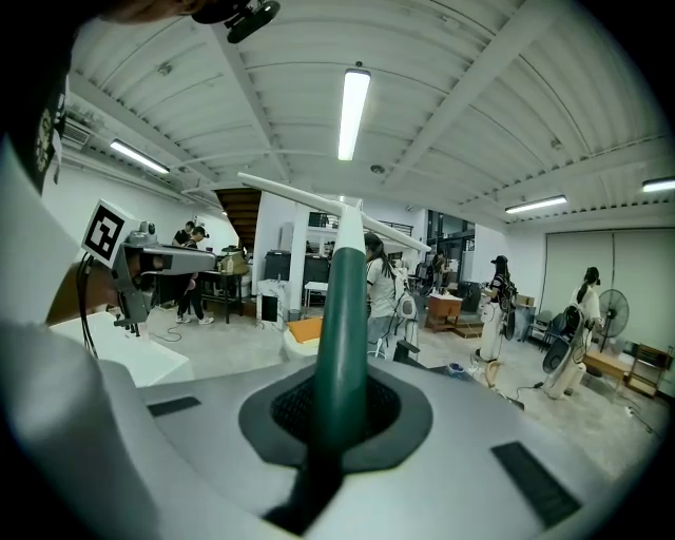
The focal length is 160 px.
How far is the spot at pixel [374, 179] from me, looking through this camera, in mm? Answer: It's 2820 millimetres away.
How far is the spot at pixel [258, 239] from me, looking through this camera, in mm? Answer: It's 3054 millimetres away.
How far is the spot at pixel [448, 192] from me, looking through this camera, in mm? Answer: It's 2687 millimetres away.
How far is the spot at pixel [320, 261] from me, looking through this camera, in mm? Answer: It's 3234 millimetres away.
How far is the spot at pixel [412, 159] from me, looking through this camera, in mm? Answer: It's 1752 millimetres away.
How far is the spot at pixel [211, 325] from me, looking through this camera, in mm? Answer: It's 2239 millimetres away.
